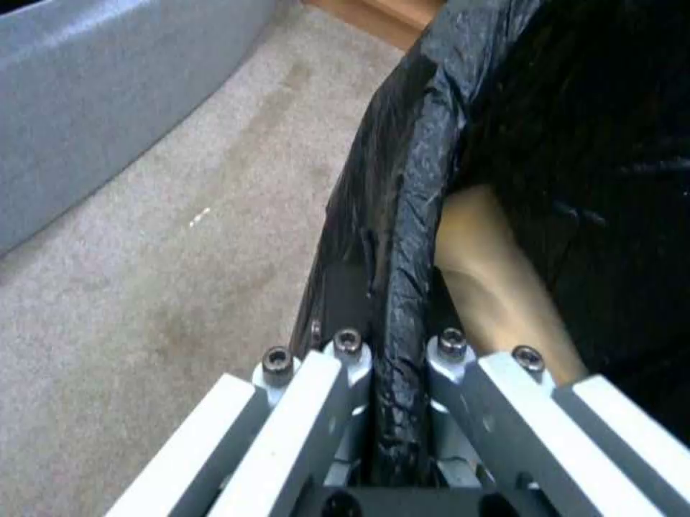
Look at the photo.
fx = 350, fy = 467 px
Operator: How far away from the viewer does the spot at pixel <60, 31> sit?
Robot: The camera sees the spot at pixel <60, 31> at a depth of 37.6 cm.
Operator: How far apart, point to point, are the spot at pixel <232, 332> and the spot at pixel <247, 332>?
Robot: From the spot at pixel <232, 332> to the spot at pixel <247, 332> it is 1.9 cm.
Operator: How far back from the lens is the spot at pixel <247, 332>?
Robot: The depth of the spot at pixel <247, 332> is 44.7 cm.
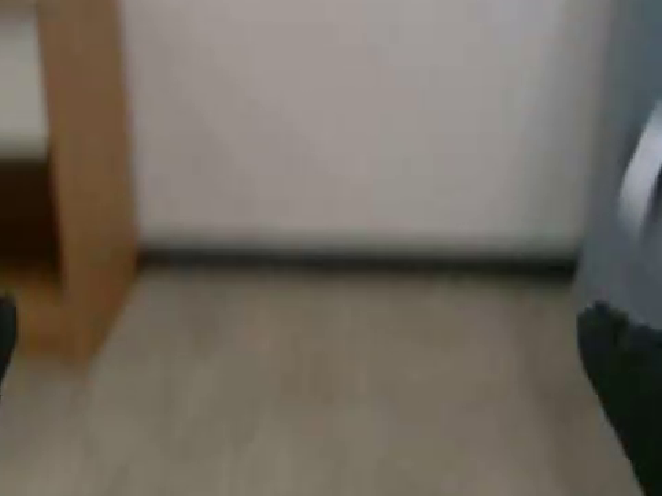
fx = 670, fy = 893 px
Operator: How far away from the viewer does the spot at pixel <196, 118> sit?
Robot: The camera sees the spot at pixel <196, 118> at a depth of 122.8 cm.
Operator: How far apart, point to point, are the spot at pixel <59, 119> and the spot at pixel <520, 21>?
Robot: From the spot at pixel <59, 119> to the spot at pixel <520, 21> it is 75.3 cm.
Operator: How far back from the lens is the spot at pixel <481, 11>?
Robot: The depth of the spot at pixel <481, 11> is 117.5 cm.
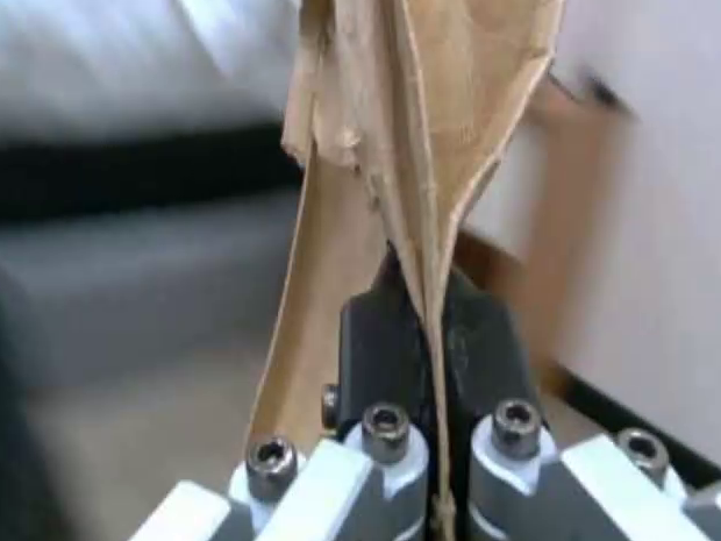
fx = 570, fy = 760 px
Operator: How far away from the viewer does the spot at pixel <233, 177> sit?
Robot: The camera sees the spot at pixel <233, 177> at a depth of 94.2 cm.
Operator: How far apart, point to point, are the spot at pixel <707, 253> and the spot at pixel <214, 439>?
Robot: From the spot at pixel <707, 253> to the spot at pixel <214, 439> it is 81.8 cm.
Operator: How far back from the lens is the spot at pixel <191, 111>?
Robot: The depth of the spot at pixel <191, 111> is 84.5 cm.
